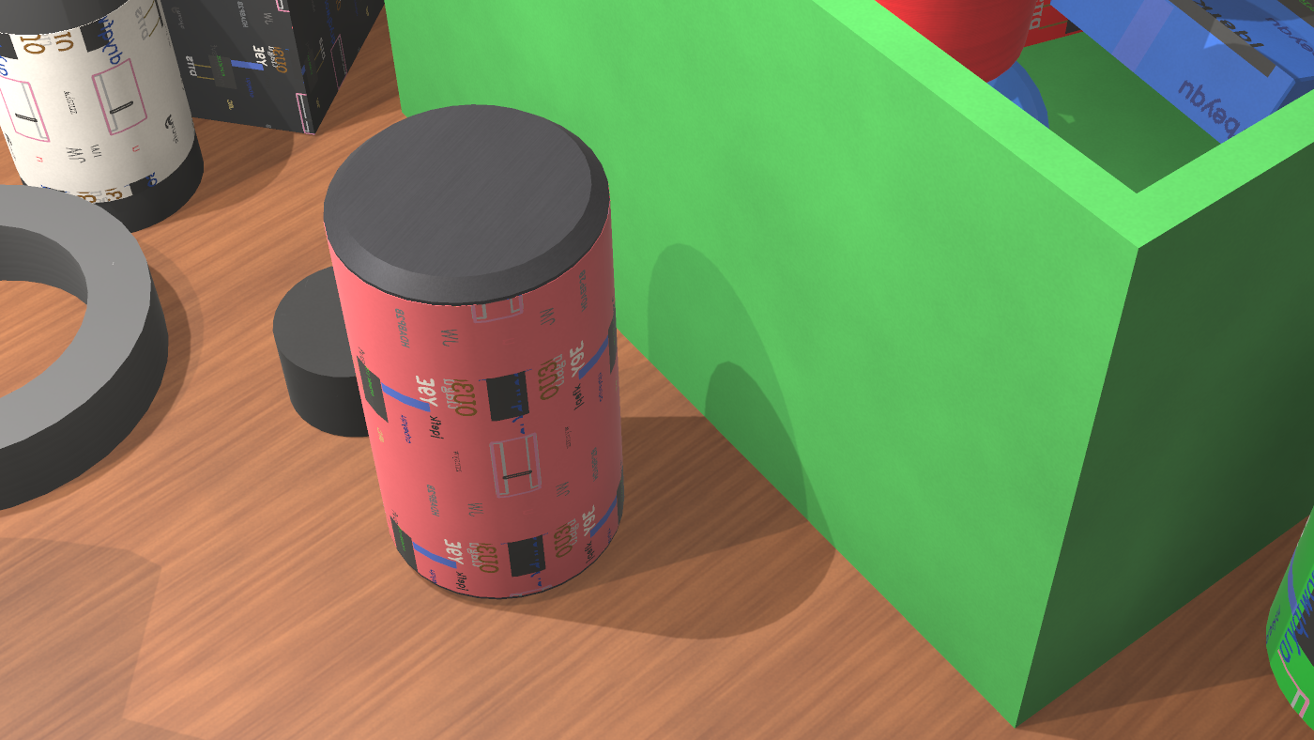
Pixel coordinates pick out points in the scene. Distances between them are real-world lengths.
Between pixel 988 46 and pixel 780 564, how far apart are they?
0.148 meters

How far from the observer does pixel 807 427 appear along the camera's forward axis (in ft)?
1.555

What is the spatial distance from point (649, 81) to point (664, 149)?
0.065 feet

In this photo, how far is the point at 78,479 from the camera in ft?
1.687

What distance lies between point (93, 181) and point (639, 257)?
180 millimetres

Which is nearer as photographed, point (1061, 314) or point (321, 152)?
point (1061, 314)

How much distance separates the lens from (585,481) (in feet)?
1.506

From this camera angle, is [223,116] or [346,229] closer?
[346,229]

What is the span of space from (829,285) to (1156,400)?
8.6cm

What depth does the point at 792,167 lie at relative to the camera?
41.8 centimetres

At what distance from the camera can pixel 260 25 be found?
579 millimetres

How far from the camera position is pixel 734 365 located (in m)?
0.493

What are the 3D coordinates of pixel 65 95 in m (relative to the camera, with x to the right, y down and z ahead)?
(-0.176, -0.082, 0.536)

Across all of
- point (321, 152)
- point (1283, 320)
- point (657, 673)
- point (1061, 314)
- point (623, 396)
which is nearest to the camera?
point (1061, 314)

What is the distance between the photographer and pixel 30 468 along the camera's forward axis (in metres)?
0.501

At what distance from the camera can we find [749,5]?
0.401 metres

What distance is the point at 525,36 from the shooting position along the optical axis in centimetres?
50.6

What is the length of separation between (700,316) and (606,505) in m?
0.060

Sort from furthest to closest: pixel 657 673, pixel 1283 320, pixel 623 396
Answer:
pixel 623 396, pixel 657 673, pixel 1283 320

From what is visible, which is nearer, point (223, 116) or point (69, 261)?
point (69, 261)

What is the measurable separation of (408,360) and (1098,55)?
1.049 ft

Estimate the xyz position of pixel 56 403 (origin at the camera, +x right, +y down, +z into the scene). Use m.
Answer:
(-0.167, 0.009, 0.501)

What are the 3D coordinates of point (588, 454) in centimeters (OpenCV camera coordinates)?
(-1.7, 2.1, 45.3)
